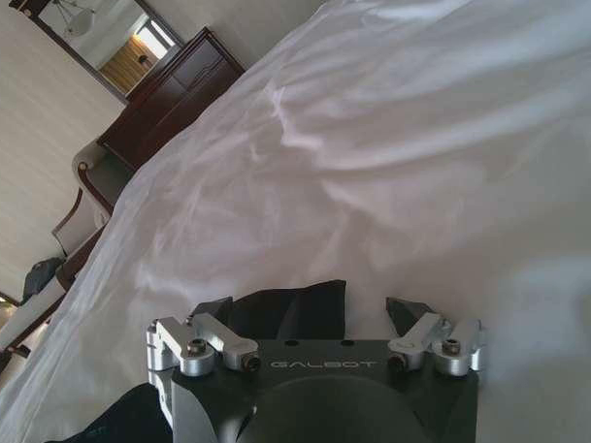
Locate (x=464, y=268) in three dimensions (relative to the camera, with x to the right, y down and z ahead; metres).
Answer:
(0.080, 0.023, 0.180)

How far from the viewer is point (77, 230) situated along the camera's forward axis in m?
3.396

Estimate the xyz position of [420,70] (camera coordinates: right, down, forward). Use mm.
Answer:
(117, -142, 355)

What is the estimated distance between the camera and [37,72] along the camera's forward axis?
114.94 inches

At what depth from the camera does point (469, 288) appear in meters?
0.171

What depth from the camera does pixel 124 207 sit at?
44.35 inches

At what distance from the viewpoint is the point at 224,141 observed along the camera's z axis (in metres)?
0.727

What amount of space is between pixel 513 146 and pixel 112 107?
3.448 meters

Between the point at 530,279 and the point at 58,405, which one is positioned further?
the point at 58,405

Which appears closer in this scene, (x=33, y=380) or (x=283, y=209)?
(x=283, y=209)

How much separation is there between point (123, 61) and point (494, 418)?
3.419 m

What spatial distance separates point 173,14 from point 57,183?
177.0 centimetres

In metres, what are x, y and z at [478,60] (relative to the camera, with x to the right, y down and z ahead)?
(0.147, -0.129, 0.304)

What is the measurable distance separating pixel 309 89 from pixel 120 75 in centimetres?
299.6

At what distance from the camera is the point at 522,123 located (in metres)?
0.222

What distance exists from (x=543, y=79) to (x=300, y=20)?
124.88 inches

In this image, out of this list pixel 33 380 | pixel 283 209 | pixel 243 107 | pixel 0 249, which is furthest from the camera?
pixel 0 249

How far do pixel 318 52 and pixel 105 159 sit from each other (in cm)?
272.5

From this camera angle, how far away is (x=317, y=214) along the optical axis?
33.4 cm

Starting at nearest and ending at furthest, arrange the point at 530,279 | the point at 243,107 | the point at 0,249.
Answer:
the point at 530,279, the point at 243,107, the point at 0,249

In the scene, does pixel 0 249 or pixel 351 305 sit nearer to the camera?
pixel 351 305

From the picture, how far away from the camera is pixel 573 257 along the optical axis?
14.5 centimetres

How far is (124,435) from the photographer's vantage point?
0.261 m
